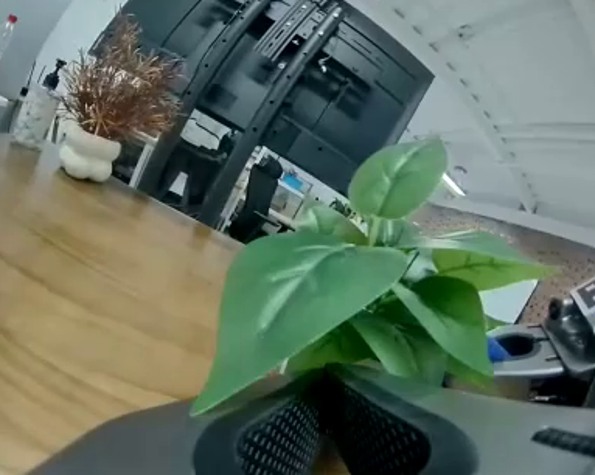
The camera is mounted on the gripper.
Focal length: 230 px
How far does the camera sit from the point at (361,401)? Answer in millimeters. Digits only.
74

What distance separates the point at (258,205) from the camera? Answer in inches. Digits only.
84.6

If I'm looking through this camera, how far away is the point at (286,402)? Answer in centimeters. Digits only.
7.4

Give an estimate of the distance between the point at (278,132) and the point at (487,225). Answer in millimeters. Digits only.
4407

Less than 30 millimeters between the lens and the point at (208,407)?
Nope

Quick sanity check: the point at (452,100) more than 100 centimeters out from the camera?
Yep

